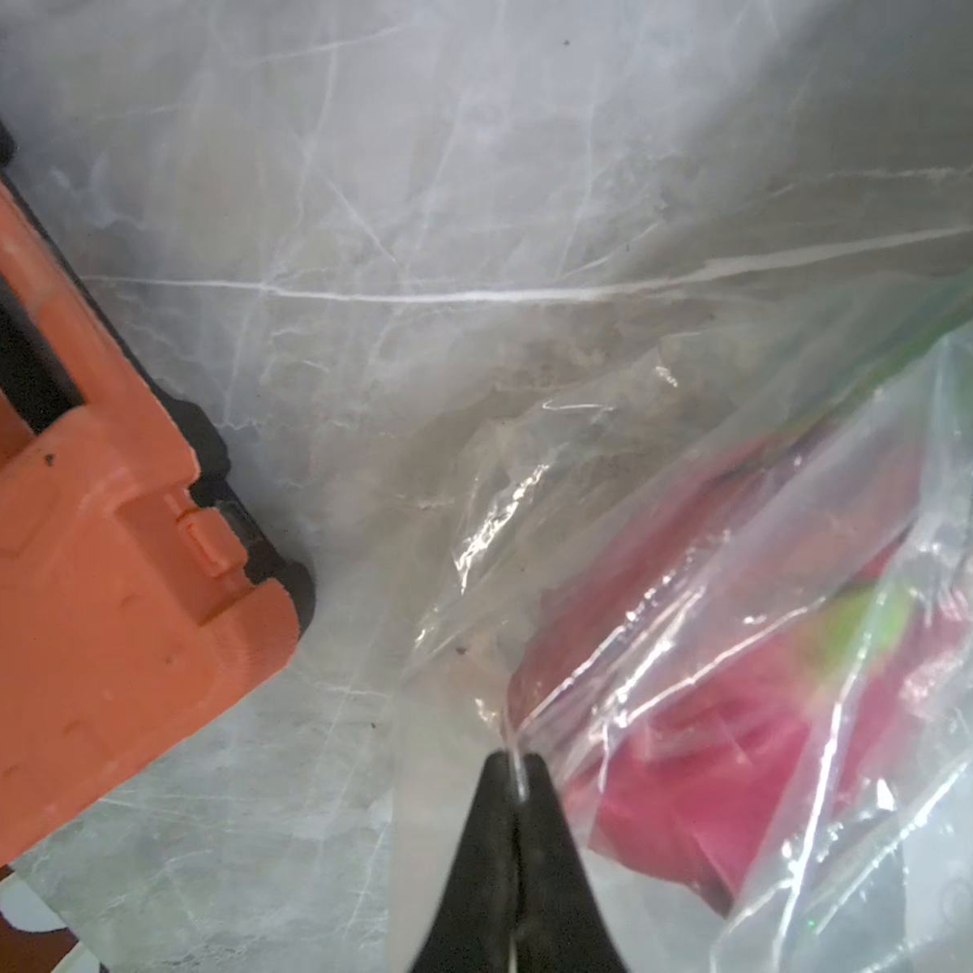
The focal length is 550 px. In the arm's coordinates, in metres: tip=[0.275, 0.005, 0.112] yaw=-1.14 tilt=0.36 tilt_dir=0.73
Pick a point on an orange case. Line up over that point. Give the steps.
Orange case: pixel (4, 616)
Spot straight below the gripper: (544, 591)
Offset right in the image ≈ -0.149 m
Offset up in the image ≈ 0.008 m (measured parallel to the ground, though from here the point appears below the landing spot)
Image right, in the arm's axes = (cos(yaw), sin(yaw)) = (cos(-1.14), sin(-1.14)) = (0.418, -0.909)
Image up, in the arm's axes = (-sin(yaw), cos(yaw)) = (0.909, 0.418)
Move = offset right · image right + offset up · image up = -0.149 · (0.418, -0.909) + 0.008 · (0.909, 0.418) = (-0.055, 0.139) m
Goal = tip + move = (0.275, 0.005) + (-0.055, 0.139) = (0.220, 0.144) m
Distance to move = √((-0.055)² + 0.139²) = 0.149 m
Lined up before the move (within 0.02 m)? 0.149 ≥ 0.02, so no
